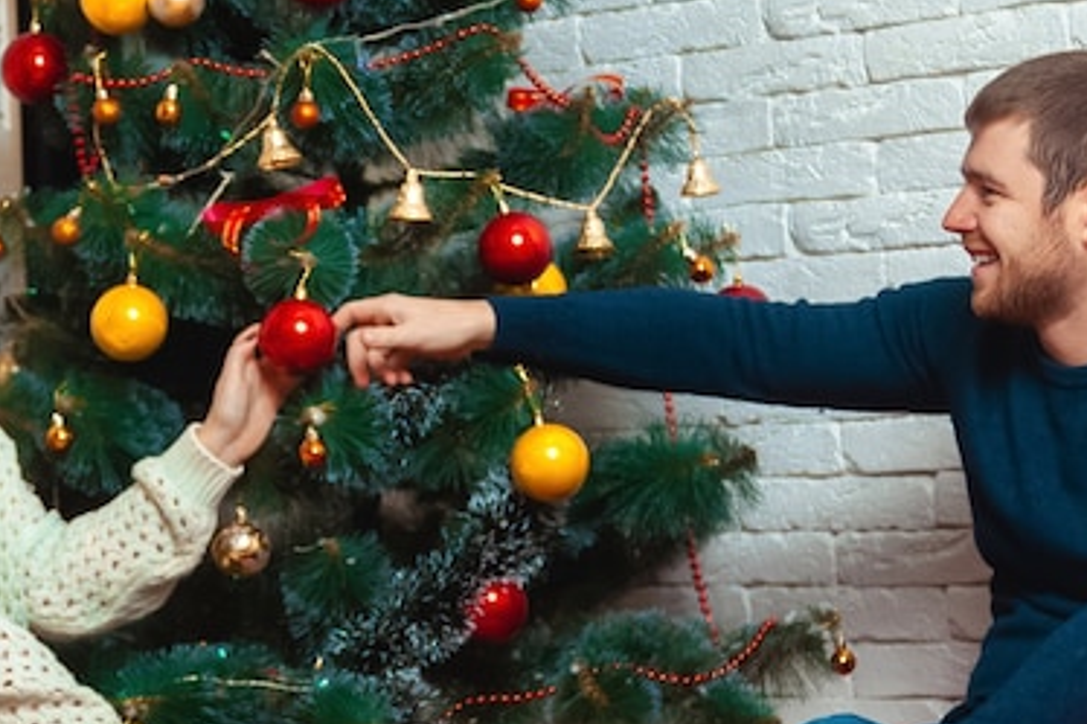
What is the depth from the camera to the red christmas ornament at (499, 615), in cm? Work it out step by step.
Opposite edges: (499, 580), (499, 642)
True span parallel to the image plane ≈ 7.5 cm
Span in pixels = 642 - 580 = 62 px
Focal length ≈ 2260 px
Distance = focal length · true span / span in pixels = 2260 · 7.5 / 62 = 273.4 cm
